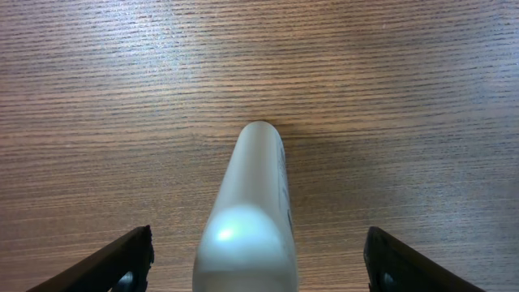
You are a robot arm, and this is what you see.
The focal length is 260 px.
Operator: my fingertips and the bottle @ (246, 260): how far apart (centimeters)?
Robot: It's 2.9 cm.
